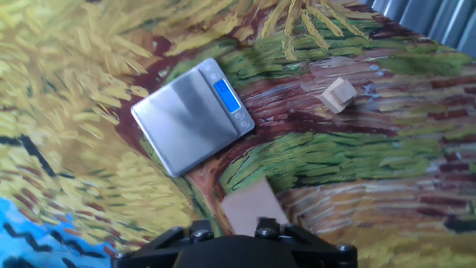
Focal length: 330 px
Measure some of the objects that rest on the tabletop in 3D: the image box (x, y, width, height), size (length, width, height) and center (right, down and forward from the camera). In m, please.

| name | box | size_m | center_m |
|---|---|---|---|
| small wooden block | [319, 77, 38, 36] | [0.031, 0.029, 0.048] | [0.118, -0.045, 0.398] |

